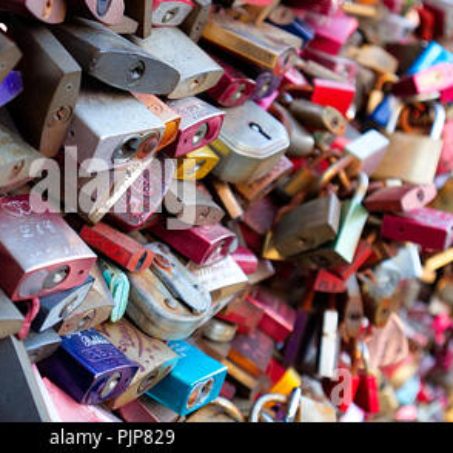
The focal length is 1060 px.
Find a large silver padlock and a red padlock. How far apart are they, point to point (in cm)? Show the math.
Large silver padlock: pixel (412, 150), depth ≈ 61.6 cm
Red padlock: pixel (117, 247), depth ≈ 42.8 cm
Offset across the image ≈ 17.8 cm
Depth offset = 61.6 − 42.8 = 18.8 cm
Straight-line distance = √(offset across the image² + depth offset²) = √(17.8² + 18.8²) = 25.9 cm
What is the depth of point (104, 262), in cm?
43.6
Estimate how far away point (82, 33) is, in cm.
38.8
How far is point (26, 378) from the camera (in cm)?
36.6
